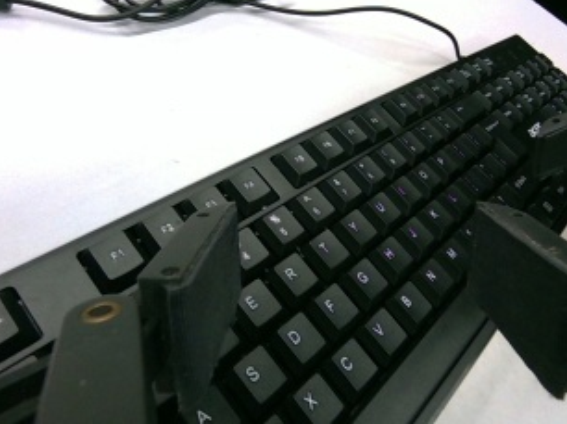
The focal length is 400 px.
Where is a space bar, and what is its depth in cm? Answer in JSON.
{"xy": [397, 404], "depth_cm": 14.2}
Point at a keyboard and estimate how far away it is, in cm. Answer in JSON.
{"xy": [358, 336], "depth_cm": 15.2}
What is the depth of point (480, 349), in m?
0.171
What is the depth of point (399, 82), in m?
0.291
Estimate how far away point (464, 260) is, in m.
0.188
